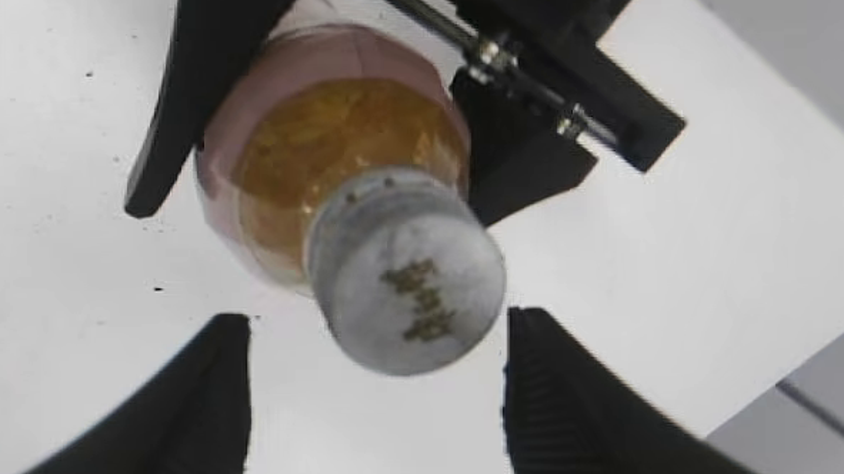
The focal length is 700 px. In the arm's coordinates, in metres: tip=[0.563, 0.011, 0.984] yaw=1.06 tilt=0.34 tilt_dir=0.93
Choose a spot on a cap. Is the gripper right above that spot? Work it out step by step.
Cap: at (409, 280)
Going straight down, the gripper lands at: (211, 67)
Offset right in the image: about -0.001 m
Offset up in the image: about 0.025 m, ignoring height (the point only appears below the landing spot because of the viewpoint)
Image right, in the arm's axes = (cos(yaw), sin(yaw)) = (cos(1.06), sin(1.06)) = (0.489, 0.872)
Image up, in the arm's axes = (-sin(yaw), cos(yaw)) = (-0.872, 0.489)
Move = offset right * image right + offset up * image up = -0.001 * (0.489, 0.872) + 0.025 * (-0.872, 0.489) = (-0.022, 0.011) m
Target = tip + move = (0.563, 0.011) + (-0.022, 0.011) = (0.541, 0.022) m
Distance to move = sqrt((-0.022)^2 + 0.011^2) = 0.025 m
Lined up (within 0.02 m)? 0.025 >= 0.02, so no
